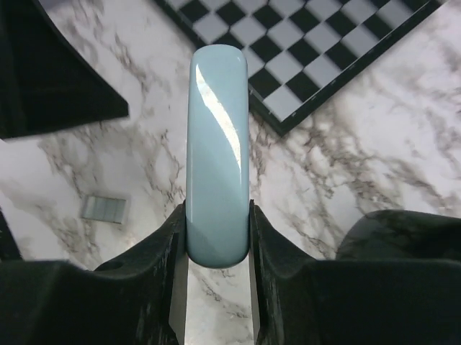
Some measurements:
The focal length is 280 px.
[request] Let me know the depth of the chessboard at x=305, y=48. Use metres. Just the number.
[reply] 0.374
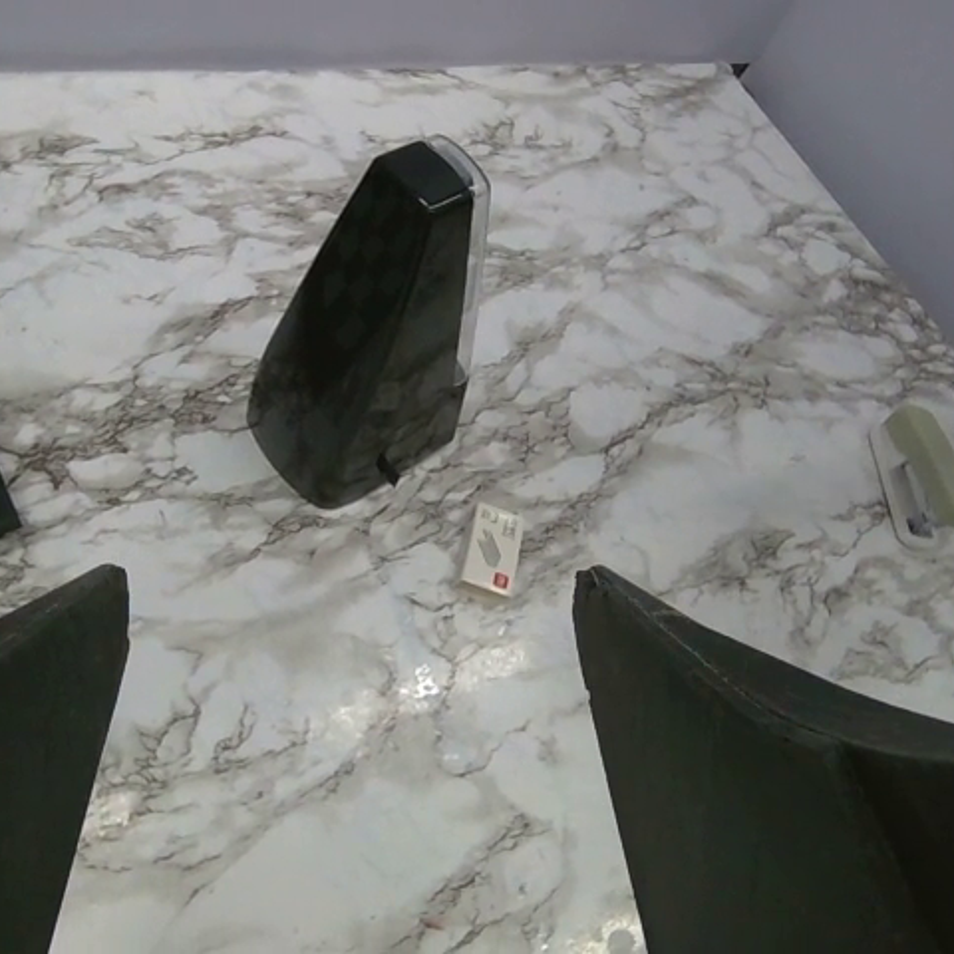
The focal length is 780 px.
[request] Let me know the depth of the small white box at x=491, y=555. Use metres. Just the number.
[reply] 0.453
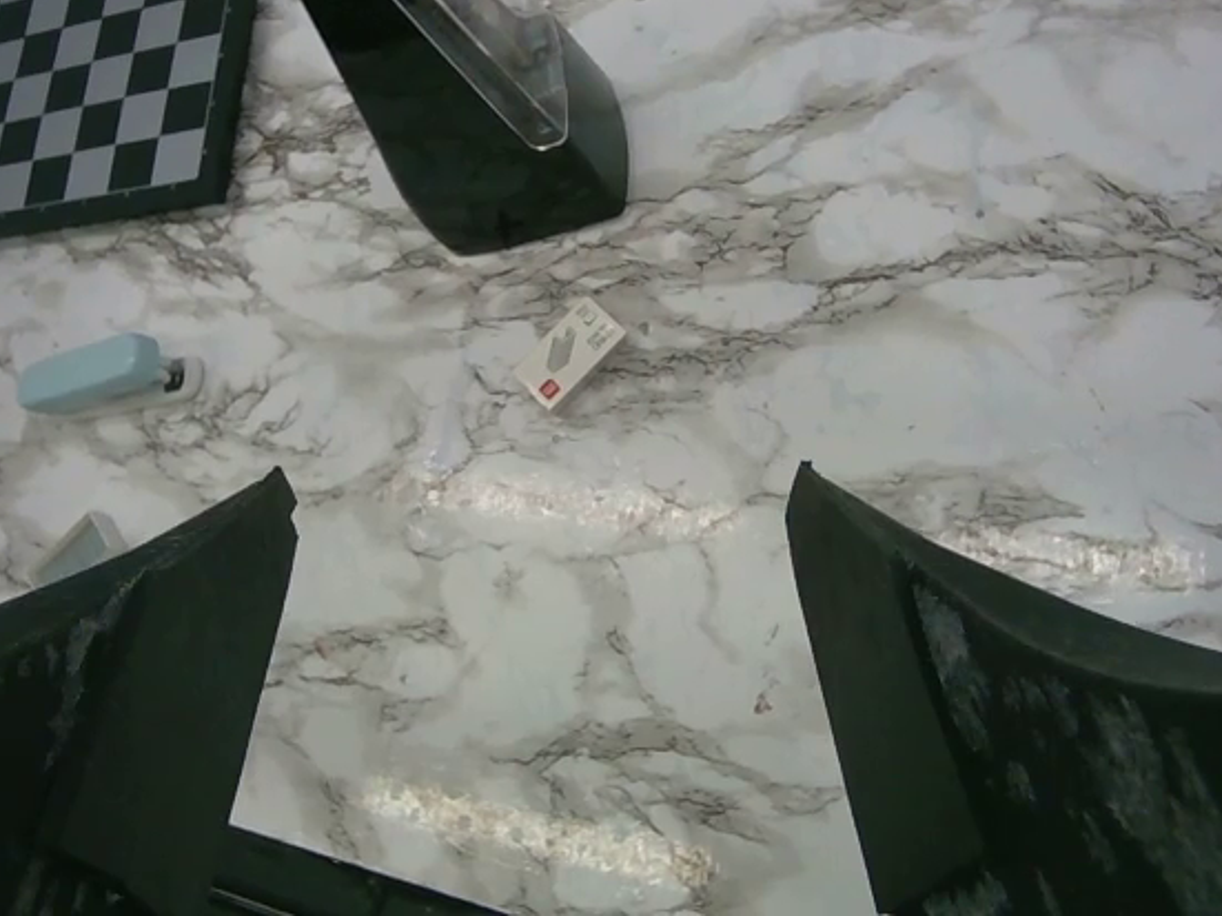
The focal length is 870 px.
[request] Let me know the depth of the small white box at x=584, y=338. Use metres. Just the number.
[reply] 0.430
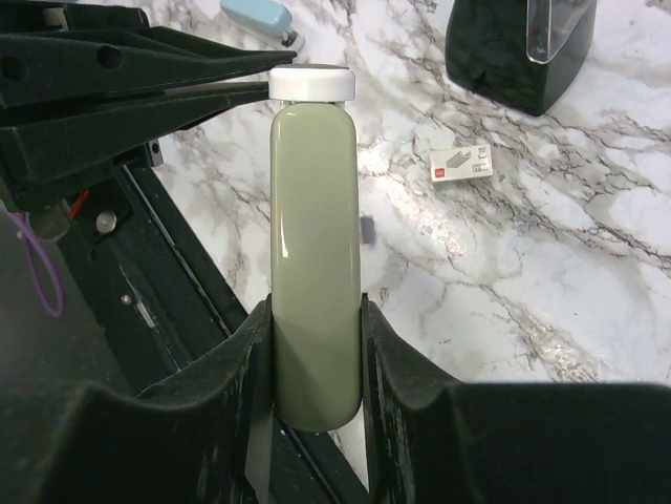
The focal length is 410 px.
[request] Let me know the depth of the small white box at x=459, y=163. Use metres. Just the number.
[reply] 0.376
